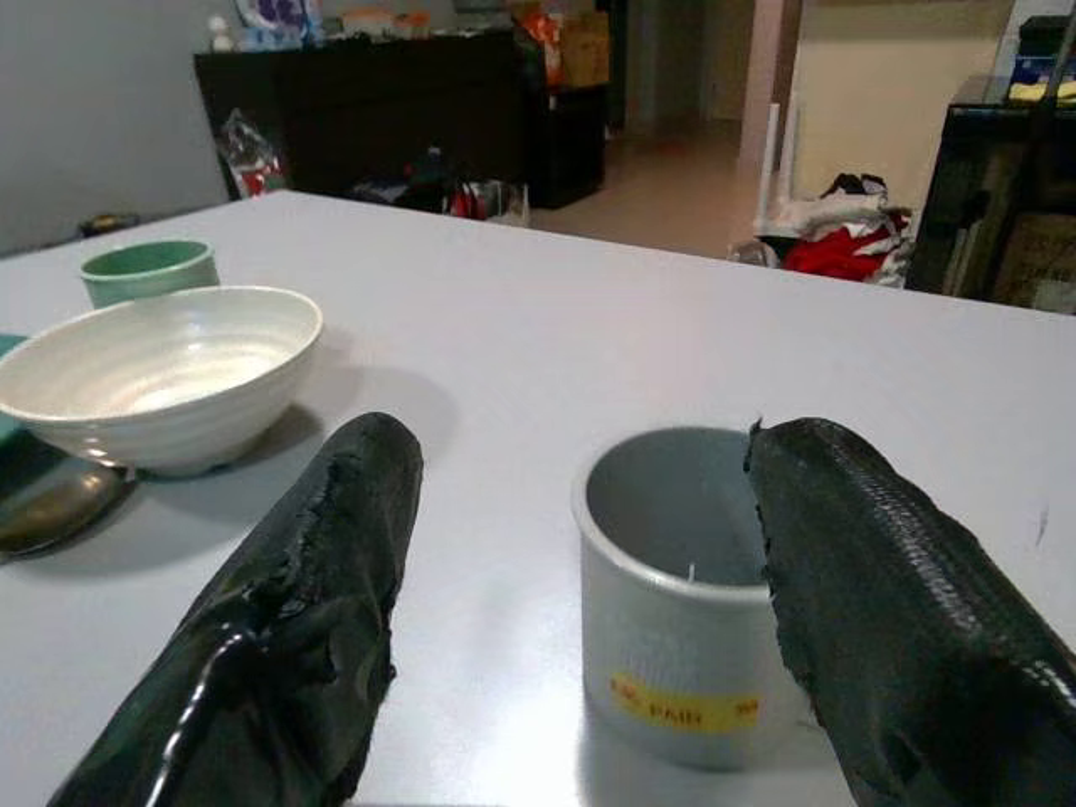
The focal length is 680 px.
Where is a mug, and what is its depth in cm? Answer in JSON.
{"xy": [685, 673], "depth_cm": 19.2}
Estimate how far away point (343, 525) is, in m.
0.070
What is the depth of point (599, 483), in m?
0.227
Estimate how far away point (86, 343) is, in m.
0.388
